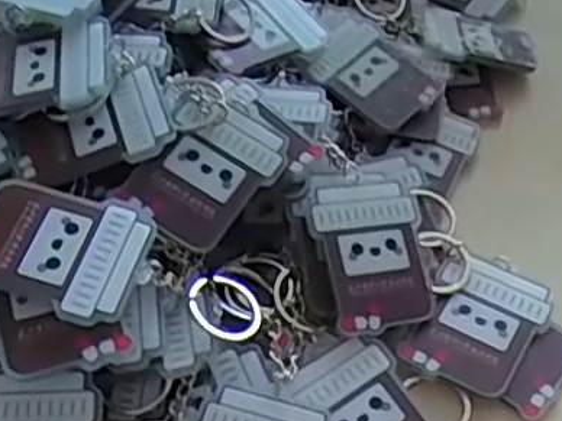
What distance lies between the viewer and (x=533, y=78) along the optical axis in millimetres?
396

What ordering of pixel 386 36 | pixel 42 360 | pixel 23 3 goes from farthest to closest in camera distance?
pixel 386 36
pixel 23 3
pixel 42 360

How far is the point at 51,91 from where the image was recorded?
29.5 cm

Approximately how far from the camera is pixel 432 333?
0.299m

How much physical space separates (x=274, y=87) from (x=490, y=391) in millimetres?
134

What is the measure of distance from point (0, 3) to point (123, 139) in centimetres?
7.3

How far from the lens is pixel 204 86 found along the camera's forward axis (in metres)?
0.302

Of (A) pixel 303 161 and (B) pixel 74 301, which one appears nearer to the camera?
(B) pixel 74 301

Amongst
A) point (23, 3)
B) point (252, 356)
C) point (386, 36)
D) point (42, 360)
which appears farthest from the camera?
point (386, 36)

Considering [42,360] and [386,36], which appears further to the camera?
[386,36]

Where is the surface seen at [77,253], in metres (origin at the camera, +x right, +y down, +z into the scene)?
(-0.062, 0.013, 0.268)

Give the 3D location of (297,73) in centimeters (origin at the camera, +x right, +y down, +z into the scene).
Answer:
(0.7, -5.6, 35.8)

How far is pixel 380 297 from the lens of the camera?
29.5 cm

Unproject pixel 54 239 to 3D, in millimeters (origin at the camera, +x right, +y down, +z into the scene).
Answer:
(-69, 9, 269)

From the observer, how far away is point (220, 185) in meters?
0.290

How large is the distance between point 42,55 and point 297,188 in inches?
3.95

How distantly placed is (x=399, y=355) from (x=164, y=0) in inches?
6.46

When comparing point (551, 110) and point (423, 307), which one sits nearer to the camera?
point (423, 307)

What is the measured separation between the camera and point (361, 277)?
0.972 ft

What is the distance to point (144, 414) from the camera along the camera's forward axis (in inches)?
10.70

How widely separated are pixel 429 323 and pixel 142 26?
154 mm

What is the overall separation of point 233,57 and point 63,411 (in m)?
0.148

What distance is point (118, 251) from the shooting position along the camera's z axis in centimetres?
26.9
